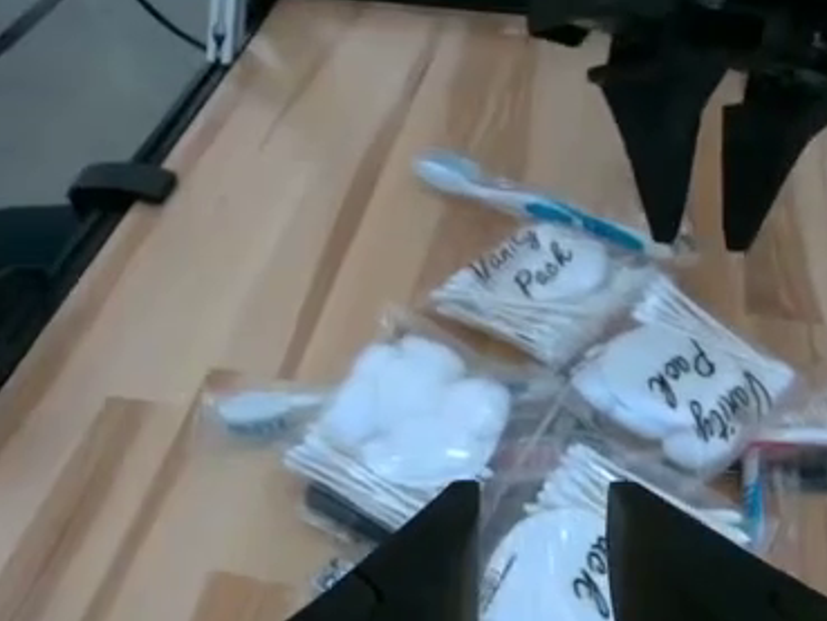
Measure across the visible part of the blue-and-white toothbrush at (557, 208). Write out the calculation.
True size ≈ 16.8 cm
Endpoints: (416, 161), (684, 250)
Apparent size = √((684 − 416)² + (250 − 161)²) = 282 px
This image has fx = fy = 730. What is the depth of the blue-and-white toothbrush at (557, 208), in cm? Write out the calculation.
Distance from the camera = focal length × true size / apparent size = 730 × 16.8 / 282 = 43.5 cm
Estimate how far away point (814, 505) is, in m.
0.318
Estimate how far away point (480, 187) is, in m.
0.433
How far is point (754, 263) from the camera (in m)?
0.406
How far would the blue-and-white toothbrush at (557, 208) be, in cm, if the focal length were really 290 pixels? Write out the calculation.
Distance from the camera = focal length × true size / apparent size = 290 × 16.8 / 282 = 17.3 cm
